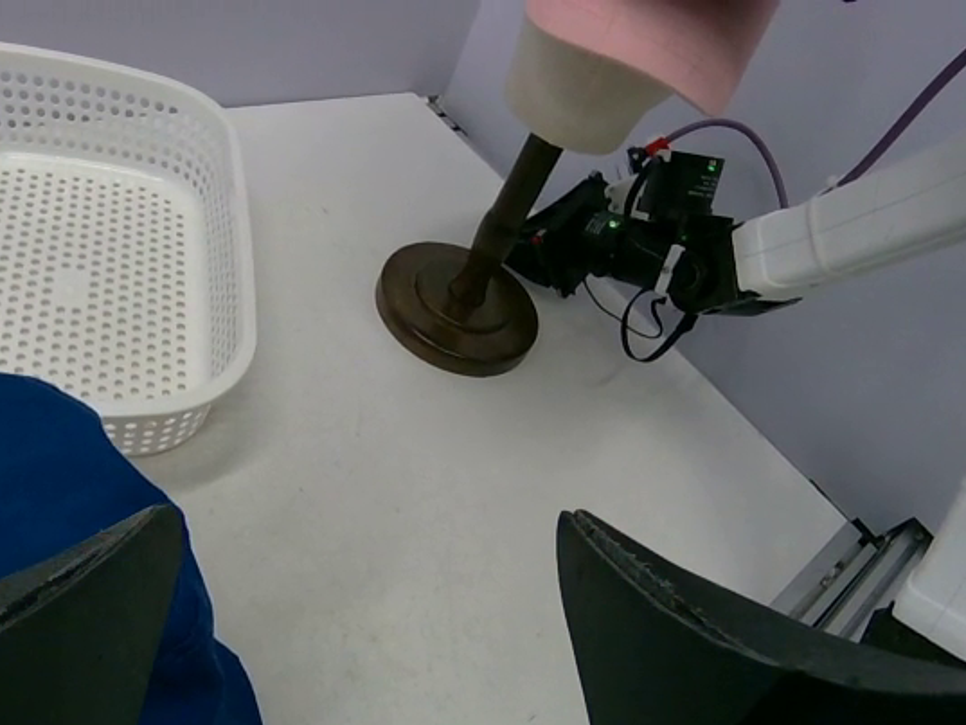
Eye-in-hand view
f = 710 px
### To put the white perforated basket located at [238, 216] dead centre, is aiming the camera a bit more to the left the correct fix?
Yes

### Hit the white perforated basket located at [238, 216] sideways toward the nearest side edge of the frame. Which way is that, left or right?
Left

